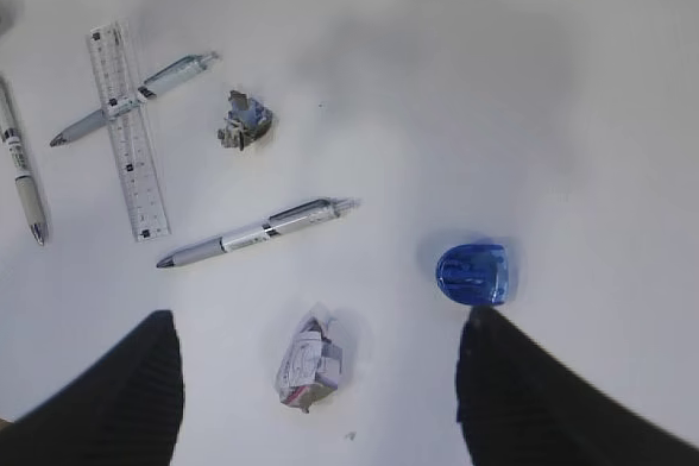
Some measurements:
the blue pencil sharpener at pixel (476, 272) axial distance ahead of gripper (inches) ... 7.5
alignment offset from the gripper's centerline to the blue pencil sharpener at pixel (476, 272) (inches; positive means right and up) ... (+3.8, -4.1)
